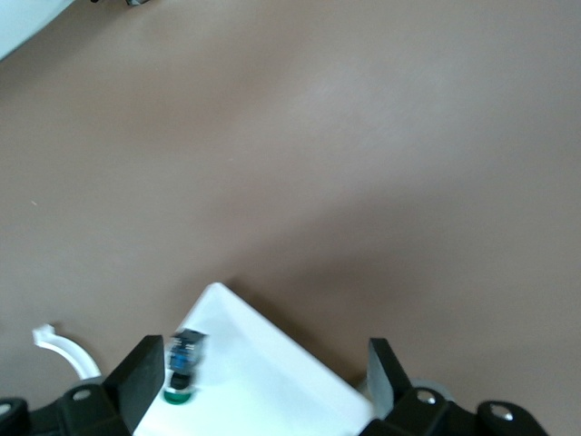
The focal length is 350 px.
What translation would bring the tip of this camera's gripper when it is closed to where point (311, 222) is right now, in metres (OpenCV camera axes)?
(0.035, -0.056, 0.288)

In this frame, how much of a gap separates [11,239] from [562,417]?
2.668 ft

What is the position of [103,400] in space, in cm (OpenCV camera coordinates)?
(-5.9, 5.6, 10.8)

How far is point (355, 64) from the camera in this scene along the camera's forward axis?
412 millimetres

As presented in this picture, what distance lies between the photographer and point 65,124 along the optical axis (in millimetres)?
500

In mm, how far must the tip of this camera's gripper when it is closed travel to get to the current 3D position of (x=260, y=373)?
305

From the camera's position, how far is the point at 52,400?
1.919 ft

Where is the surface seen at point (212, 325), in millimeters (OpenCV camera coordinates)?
(-99, 131, 433)

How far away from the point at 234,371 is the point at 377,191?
0.288 m

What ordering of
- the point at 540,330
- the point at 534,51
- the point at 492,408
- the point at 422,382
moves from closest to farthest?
the point at 492,408, the point at 534,51, the point at 540,330, the point at 422,382

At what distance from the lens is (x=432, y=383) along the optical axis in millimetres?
454

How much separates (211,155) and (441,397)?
16.35 inches

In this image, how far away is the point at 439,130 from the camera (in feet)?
1.329

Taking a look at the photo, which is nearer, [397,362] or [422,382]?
[397,362]

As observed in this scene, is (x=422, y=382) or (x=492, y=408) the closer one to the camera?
(x=492, y=408)

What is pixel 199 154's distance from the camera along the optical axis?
467 mm

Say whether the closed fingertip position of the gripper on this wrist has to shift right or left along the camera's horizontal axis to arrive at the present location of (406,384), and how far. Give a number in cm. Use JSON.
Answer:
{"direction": "right", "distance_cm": 4.8}

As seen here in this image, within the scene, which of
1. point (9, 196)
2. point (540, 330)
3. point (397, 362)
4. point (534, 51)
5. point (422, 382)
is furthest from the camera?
point (9, 196)

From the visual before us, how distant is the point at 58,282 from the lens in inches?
21.46

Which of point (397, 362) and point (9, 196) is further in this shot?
point (9, 196)

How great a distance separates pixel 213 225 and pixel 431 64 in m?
0.333

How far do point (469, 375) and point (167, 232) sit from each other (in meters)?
0.443

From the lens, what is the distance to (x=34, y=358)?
1.898 feet

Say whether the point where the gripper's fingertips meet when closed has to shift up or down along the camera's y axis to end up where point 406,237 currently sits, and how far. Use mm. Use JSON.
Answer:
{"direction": "up", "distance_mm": 37}

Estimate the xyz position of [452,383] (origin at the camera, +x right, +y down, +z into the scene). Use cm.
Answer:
(20.6, 21.2, 44.9)

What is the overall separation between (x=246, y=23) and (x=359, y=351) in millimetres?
443

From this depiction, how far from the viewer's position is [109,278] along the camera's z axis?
20.70 inches
